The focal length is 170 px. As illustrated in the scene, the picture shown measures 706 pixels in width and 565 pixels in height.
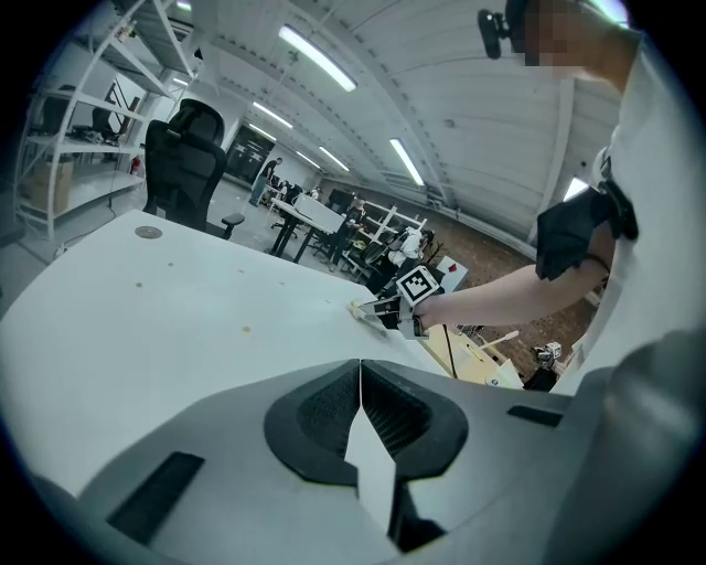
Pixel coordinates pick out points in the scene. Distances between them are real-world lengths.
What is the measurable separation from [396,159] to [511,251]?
316.4 centimetres

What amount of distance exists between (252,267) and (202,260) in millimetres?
106

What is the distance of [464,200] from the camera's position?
3.057 meters

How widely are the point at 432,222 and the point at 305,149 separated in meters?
4.705

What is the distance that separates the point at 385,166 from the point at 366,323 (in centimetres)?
468.5

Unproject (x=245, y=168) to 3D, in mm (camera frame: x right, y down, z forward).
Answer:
(-3886, -3943, 4567)

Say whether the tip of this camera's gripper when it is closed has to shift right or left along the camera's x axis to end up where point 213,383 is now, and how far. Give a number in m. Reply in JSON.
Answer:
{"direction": "left", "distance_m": 0.148}

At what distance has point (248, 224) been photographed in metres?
2.851

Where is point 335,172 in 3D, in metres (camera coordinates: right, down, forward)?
(-0.675, -3.549, 4.914)

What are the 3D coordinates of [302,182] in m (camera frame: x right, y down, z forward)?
(-1.813, -3.320, 5.043)

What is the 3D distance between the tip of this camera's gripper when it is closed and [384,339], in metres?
0.322

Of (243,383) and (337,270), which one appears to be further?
(337,270)

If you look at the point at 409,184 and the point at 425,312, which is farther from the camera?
the point at 409,184

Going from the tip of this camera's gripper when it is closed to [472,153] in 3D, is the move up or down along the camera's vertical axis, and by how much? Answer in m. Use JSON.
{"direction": "up", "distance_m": 1.918}

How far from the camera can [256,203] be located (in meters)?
4.446

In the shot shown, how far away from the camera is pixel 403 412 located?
64mm

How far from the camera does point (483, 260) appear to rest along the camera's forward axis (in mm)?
2982

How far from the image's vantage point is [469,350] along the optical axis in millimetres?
795

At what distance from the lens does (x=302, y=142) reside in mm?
4466

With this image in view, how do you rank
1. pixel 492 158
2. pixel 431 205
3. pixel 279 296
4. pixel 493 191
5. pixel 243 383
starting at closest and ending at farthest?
pixel 243 383 → pixel 279 296 → pixel 492 158 → pixel 493 191 → pixel 431 205

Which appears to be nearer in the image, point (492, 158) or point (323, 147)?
point (492, 158)

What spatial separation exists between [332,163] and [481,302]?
594.3 cm

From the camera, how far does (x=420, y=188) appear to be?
3545mm

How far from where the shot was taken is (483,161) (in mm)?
1783

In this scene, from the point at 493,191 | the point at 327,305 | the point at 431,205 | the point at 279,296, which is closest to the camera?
the point at 279,296

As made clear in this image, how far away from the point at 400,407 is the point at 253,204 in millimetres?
5904

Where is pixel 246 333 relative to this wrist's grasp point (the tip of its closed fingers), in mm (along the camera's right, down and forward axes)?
(-156, 18, 86)
